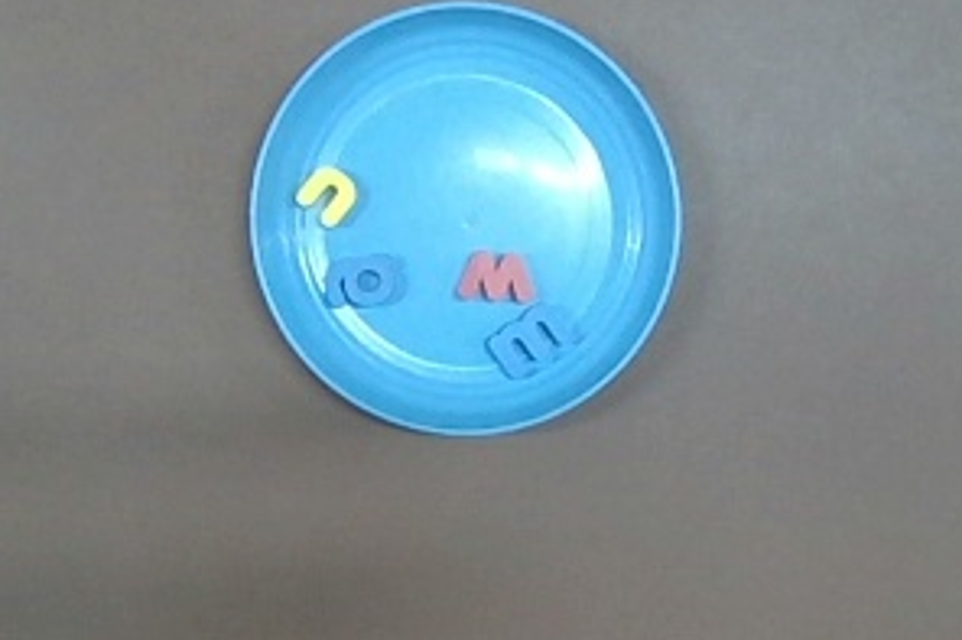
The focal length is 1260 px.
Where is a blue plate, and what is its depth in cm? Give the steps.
Pixel: (466, 190)
Edges: (251, 219), (680, 219)
Size in pixels = 680 - 251 = 429 px
Physical size: about 19.8 cm
Depth = focal length * physical size / size in pixels = 1260 * 19.8 / 429 = 58.2 cm
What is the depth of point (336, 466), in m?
0.620
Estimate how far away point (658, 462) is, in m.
0.618
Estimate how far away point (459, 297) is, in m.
0.601
